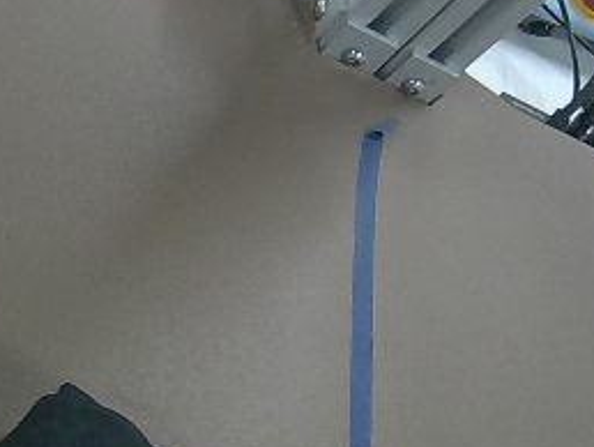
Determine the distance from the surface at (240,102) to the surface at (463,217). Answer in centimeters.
11.5
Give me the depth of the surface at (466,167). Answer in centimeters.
49.6
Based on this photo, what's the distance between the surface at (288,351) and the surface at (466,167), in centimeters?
14.9
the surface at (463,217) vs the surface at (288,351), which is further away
surface at (463,217)
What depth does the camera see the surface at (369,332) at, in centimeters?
41.7
